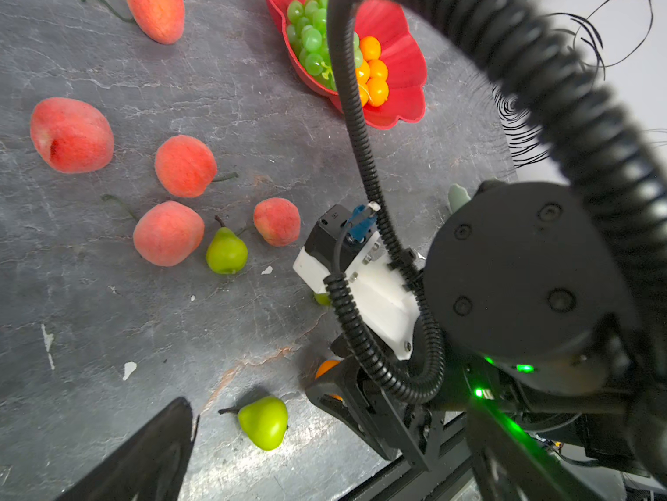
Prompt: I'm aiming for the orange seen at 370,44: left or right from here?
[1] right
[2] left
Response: 1

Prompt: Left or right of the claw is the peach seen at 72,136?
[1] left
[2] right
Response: 1

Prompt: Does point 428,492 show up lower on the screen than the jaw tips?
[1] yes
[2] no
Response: 1

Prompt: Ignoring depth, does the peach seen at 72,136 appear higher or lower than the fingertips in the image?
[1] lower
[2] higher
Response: 2

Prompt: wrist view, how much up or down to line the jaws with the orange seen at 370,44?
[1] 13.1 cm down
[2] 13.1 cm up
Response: 2

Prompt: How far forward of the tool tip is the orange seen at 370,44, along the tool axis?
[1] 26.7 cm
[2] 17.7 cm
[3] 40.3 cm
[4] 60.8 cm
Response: 3

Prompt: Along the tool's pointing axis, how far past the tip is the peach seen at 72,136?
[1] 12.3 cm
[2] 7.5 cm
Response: 1

